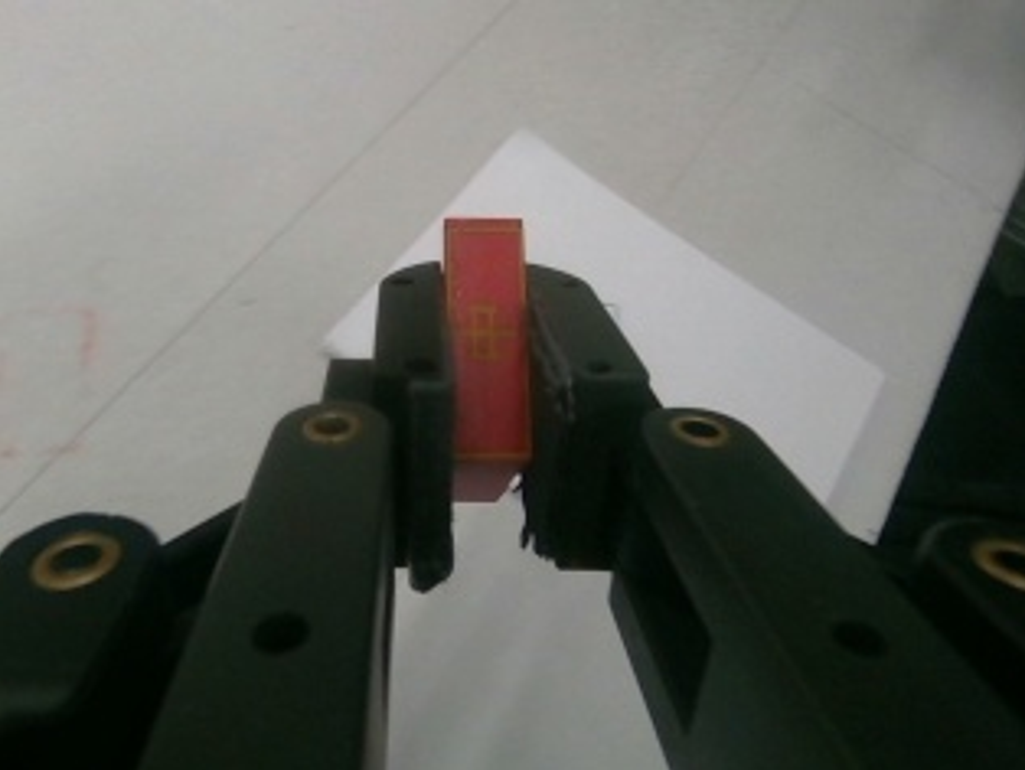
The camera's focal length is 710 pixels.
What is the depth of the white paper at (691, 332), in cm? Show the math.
True span ≈ 14.8 cm
Edge pixels: (470, 181), (853, 442)
Span in the image = sqrt((853 - 470)^2 + (442 - 181)^2) = 463 px
Depth = focal length * true span / span in the image = 710 * 14.8 / 463 = 22.7 cm
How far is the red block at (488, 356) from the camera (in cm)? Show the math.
True span ≈ 4.3 cm
Edge pixels: (482, 218), (495, 499)
Span in the image = sqrt((495 - 482)^2 + (499 - 218)^2) = 281 px
Depth = focal length * true span / span in the image = 710 * 4.3 / 281 = 10.9 cm
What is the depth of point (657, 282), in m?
0.23
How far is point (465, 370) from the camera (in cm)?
10.3
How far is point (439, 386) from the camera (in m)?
0.08
